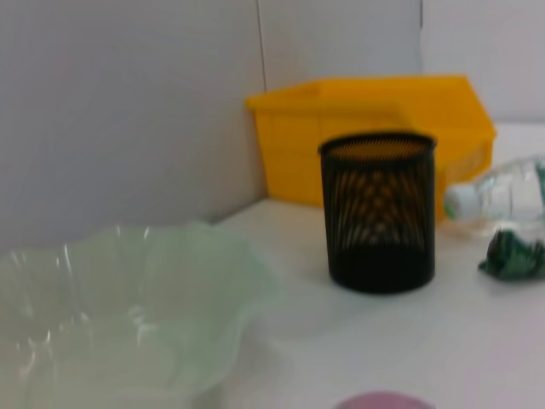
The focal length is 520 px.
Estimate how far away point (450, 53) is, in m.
0.86
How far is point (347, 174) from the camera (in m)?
0.35
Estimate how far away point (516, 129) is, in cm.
78.2
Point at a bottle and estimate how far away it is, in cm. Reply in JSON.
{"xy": [485, 209], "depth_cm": 44.6}
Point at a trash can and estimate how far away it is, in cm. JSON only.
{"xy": [377, 175], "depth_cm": 33.9}
